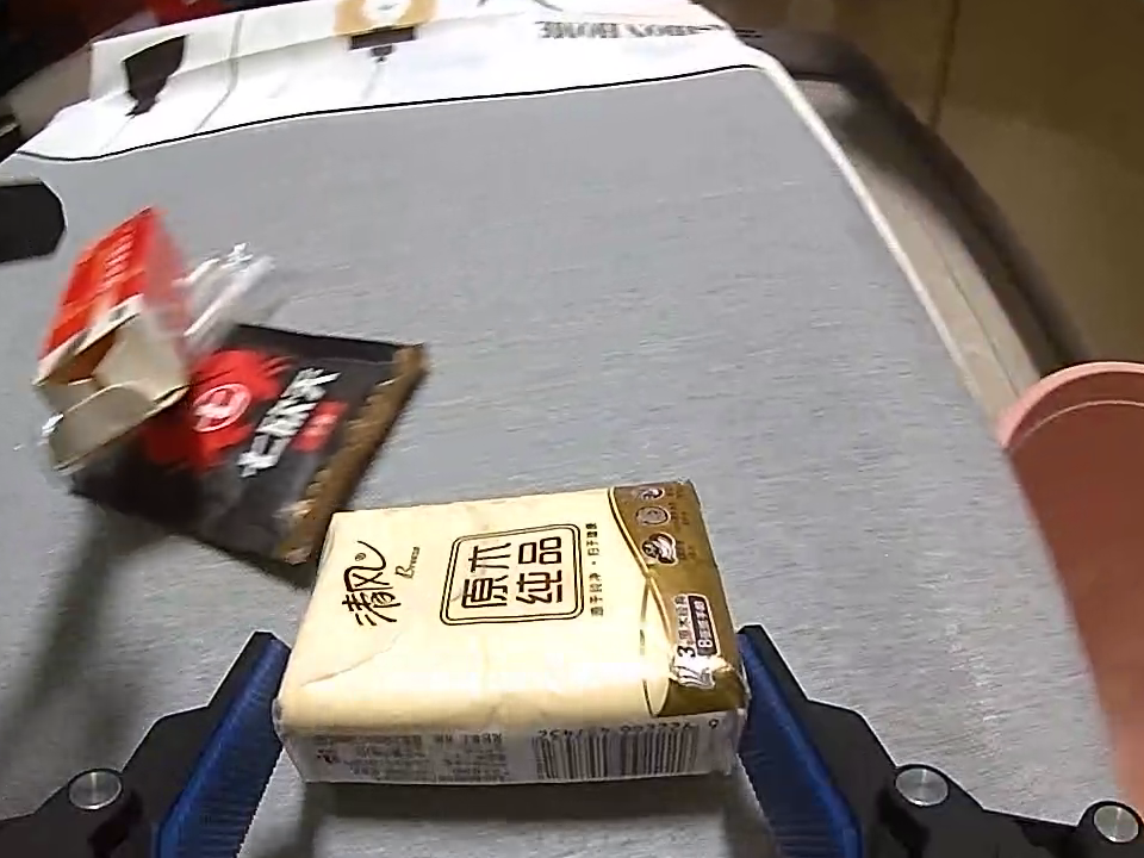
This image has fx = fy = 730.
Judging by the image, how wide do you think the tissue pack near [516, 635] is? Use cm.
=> 7 cm
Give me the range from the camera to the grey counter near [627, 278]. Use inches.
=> 8 in
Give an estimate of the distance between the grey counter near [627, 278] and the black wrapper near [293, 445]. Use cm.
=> 11 cm
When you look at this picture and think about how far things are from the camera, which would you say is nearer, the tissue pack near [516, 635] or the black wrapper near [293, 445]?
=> the tissue pack
